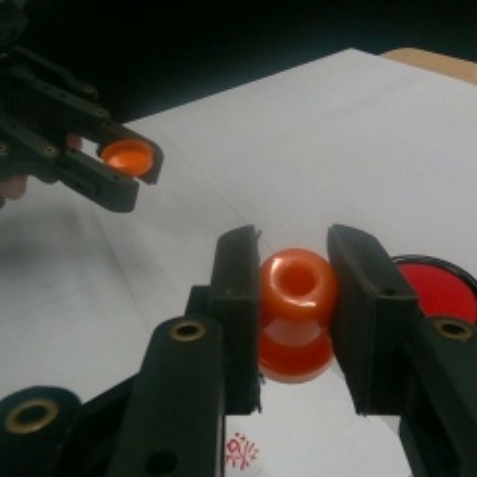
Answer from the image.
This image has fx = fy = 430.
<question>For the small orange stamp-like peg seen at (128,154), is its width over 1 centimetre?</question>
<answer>Yes.</answer>
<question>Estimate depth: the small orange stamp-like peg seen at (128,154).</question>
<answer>9.3 inches.</answer>
